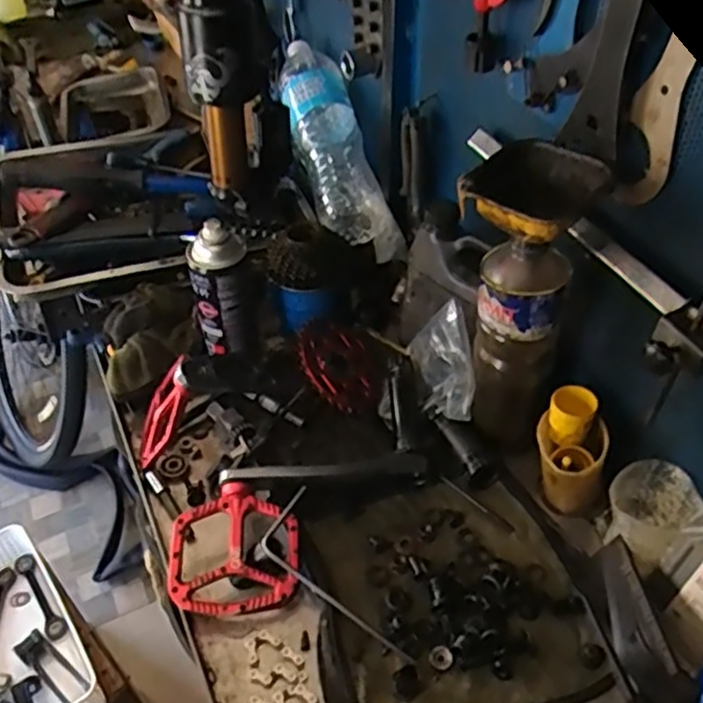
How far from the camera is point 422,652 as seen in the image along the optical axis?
58.2 cm

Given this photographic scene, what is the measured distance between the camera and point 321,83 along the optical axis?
90.5 cm

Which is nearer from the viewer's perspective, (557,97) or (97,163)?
(557,97)

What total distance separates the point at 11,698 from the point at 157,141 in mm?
817

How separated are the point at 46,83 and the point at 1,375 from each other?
0.87 m

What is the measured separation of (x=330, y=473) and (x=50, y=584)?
2.286 ft

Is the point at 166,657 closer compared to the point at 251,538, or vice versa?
the point at 251,538

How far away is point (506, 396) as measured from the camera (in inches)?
25.57

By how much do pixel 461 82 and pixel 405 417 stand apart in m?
0.36

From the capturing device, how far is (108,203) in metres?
0.88

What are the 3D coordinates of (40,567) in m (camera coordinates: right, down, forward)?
(-0.512, 0.356, 1.135)

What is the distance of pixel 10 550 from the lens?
3.633 feet

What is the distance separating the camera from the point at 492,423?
66.7cm

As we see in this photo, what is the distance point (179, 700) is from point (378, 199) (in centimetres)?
119.3

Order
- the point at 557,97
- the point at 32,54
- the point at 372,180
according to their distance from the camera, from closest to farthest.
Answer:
the point at 557,97
the point at 372,180
the point at 32,54

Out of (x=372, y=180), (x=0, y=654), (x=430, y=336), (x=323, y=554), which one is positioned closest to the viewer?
(x=323, y=554)

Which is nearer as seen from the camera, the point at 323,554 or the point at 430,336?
the point at 323,554

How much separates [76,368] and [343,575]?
108.0cm

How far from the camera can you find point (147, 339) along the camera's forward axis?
2.531ft

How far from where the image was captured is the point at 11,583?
1.11 meters

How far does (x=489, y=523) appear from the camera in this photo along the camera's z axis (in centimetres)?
66.3

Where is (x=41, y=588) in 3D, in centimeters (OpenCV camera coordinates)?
(-49.3, 37.7, 109.7)

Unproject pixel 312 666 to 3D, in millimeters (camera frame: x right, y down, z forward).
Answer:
(-33, 263, 576)
